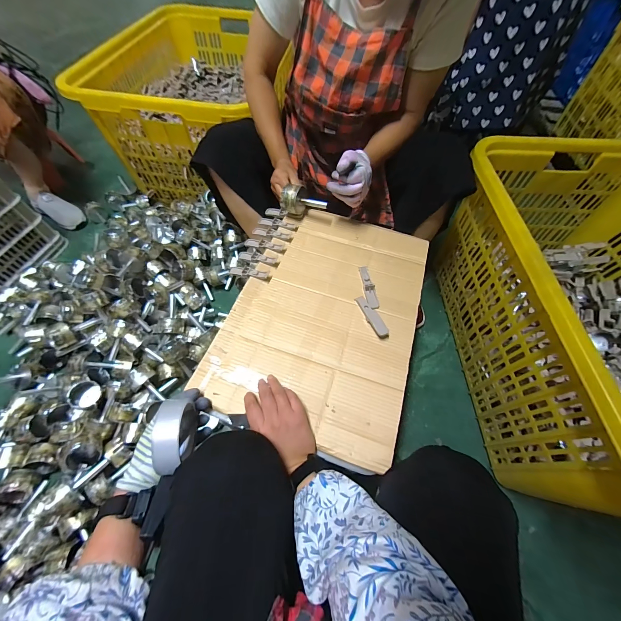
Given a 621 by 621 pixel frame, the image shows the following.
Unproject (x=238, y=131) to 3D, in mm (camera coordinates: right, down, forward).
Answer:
(-177, -441, 674)

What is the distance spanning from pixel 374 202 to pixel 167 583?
0.905 meters

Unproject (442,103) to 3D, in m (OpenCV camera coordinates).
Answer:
(0.422, -0.659, 0.871)

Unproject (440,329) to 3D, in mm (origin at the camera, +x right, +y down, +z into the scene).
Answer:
(410, 61, 857)

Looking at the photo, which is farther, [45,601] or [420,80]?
[420,80]

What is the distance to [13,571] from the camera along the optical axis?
509 millimetres

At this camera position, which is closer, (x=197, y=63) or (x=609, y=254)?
(x=609, y=254)

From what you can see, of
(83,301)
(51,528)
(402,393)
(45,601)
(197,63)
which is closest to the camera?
(45,601)

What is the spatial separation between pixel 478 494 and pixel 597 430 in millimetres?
224

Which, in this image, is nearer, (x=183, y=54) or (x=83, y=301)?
(x=83, y=301)

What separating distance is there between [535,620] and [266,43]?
1302 millimetres

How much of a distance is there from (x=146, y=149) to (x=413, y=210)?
86.6 centimetres

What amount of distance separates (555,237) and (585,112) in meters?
0.614

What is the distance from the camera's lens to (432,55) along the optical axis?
1.863 feet

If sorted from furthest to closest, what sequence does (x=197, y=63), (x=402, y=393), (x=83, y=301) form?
(x=197, y=63) > (x=83, y=301) > (x=402, y=393)

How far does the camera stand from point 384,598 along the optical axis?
0.718 ft

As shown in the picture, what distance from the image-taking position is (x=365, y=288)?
0.561 meters

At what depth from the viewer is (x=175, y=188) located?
101.8 centimetres

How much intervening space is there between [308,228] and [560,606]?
0.940 m

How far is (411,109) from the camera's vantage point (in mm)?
638

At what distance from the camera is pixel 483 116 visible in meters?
0.861

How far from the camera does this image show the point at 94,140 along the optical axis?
1238 millimetres

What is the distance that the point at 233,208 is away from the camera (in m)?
0.759
